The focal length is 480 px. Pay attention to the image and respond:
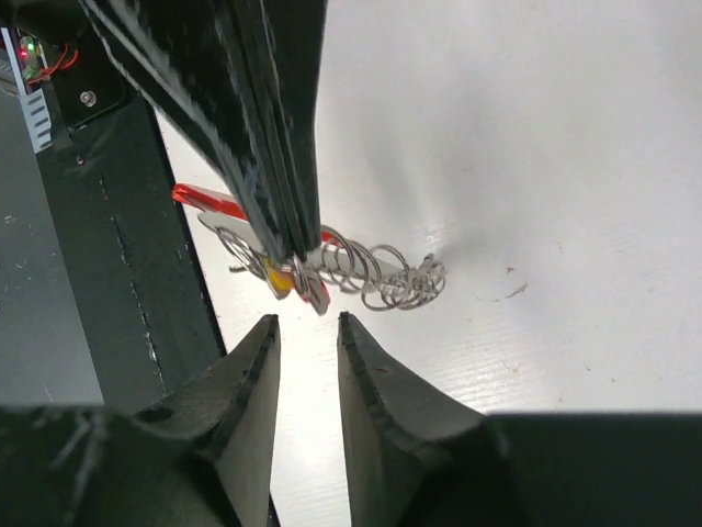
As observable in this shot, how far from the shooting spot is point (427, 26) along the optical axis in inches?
14.26

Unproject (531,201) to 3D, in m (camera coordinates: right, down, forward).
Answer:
(0.128, -0.044, 0.350)

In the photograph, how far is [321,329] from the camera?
14.94 inches

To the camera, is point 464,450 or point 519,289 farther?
point 519,289

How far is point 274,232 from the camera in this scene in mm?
124

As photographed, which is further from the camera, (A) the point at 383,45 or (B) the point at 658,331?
(A) the point at 383,45

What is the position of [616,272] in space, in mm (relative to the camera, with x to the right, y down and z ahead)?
(182, 7, 340)

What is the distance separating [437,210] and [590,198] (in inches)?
4.09

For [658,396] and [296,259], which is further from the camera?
[658,396]

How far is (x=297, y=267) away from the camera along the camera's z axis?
0.143m

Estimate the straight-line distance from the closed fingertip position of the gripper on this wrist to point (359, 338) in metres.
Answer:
0.034

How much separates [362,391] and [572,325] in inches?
11.83

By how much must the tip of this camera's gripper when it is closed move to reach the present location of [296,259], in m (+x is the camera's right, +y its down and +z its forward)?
(-0.003, -0.020, -0.008)

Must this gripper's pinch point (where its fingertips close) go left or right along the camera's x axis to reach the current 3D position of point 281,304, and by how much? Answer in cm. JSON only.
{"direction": "left", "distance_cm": 4.4}

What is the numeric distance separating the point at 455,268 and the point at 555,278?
6.8 cm

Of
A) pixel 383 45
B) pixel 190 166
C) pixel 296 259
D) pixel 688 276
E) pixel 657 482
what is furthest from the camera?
pixel 190 166

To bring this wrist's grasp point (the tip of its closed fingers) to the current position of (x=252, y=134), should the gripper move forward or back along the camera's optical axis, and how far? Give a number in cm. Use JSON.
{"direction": "back", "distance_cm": 4.6}

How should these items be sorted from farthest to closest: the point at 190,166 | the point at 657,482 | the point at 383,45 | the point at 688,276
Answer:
the point at 190,166 > the point at 383,45 > the point at 688,276 > the point at 657,482

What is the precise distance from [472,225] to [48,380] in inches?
16.39

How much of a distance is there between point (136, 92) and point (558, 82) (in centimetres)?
34.6

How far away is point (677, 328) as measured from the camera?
0.333m

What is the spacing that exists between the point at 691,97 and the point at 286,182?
0.335m

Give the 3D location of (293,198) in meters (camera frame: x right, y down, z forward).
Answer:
(-0.015, -0.016, 0.119)

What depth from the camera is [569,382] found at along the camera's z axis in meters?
0.346

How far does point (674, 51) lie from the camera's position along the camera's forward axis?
333 mm

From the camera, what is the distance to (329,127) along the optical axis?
37.7cm

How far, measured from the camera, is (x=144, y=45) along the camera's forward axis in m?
0.084
